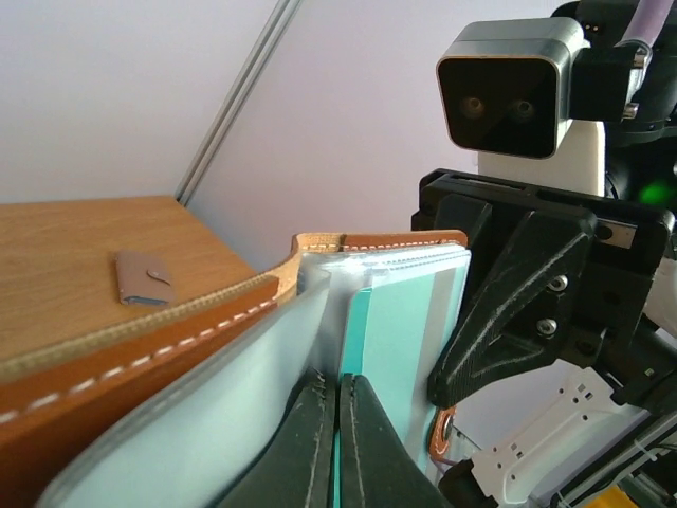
**Estimate the distance between the camera and pixel 449,410. Measure in centimetres.**
14

**Can you tell if pixel 668,159 is closer to the camera than pixel 340,185?**
Yes.

**Estimate depth: pixel 193,141. Measure in centimetres.**
88

**Assess if pixel 648,129 is at a larger distance from the camera than pixel 559,352.**
Yes.

**How far is pixel 587,301 from where the picture was taken? Measure in centimetres.**
17

